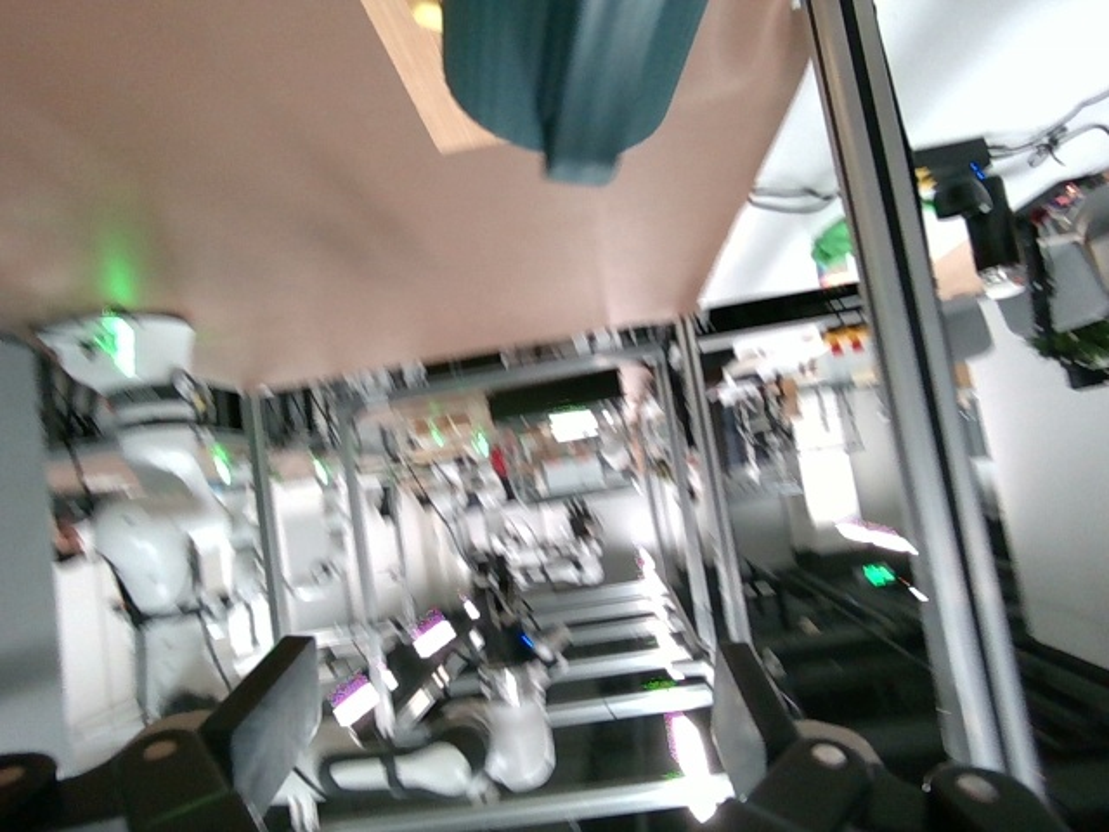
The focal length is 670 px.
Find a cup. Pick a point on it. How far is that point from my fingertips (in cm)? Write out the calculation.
Where the fingertips would meet: pixel (517, 677), depth ≈ 16.4 cm
Cup: pixel (572, 78), depth ≈ 18.1 cm
Ahead = object depth - fingertip depth = 18.1 - 16.4 = 1.7 cm
Right of the fingertips ≈ 1.4 cm
Down from the fingertips ≈ -15.6 cm
Distance = sqrt(ahead^2 + right^2 + down^2) = sqrt(1.7^2 + 1.4^2 + (-15.6)^2) = 15.8 cm
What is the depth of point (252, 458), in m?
1.80
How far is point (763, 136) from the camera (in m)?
0.81
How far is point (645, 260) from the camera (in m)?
1.24
